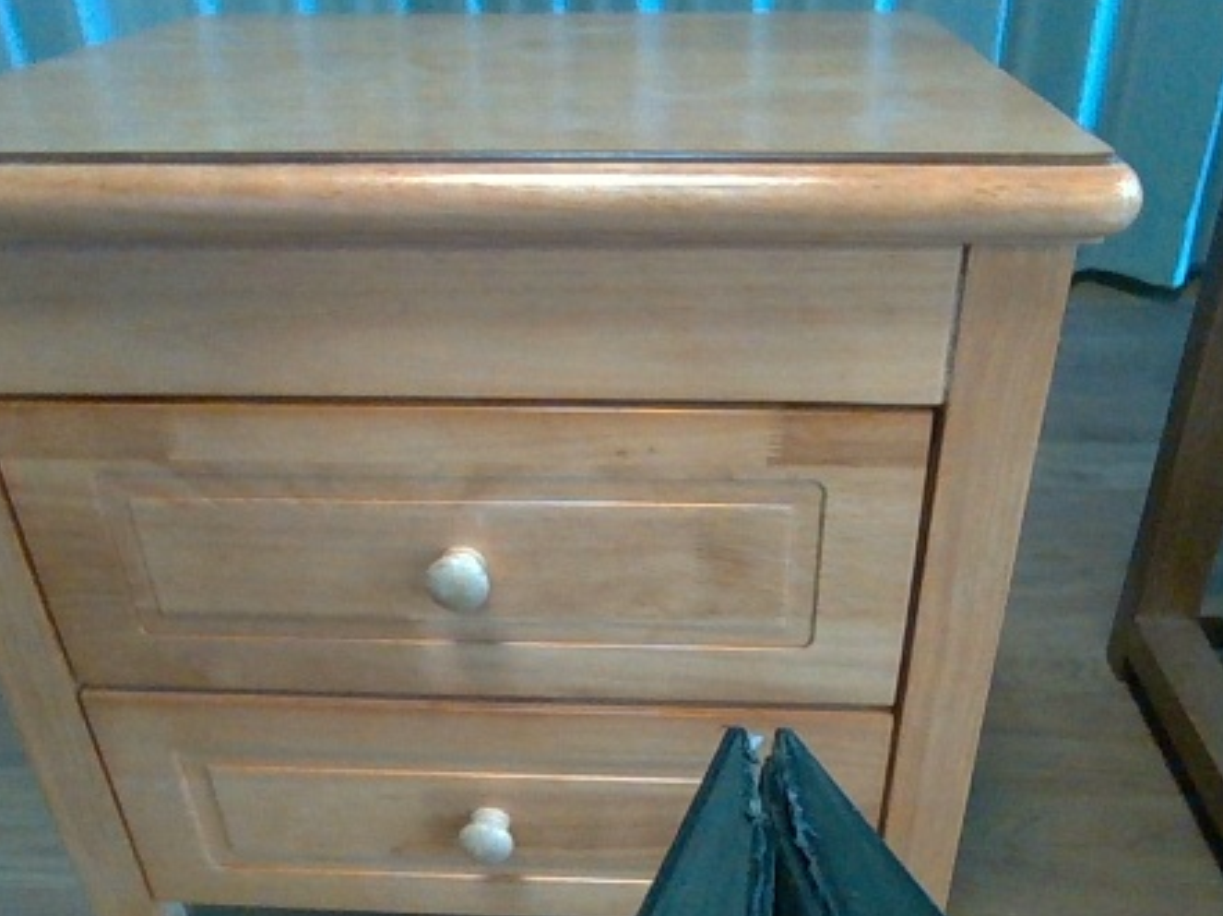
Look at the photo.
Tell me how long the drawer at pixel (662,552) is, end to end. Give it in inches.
14.5 in.
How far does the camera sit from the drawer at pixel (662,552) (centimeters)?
44.8 cm.
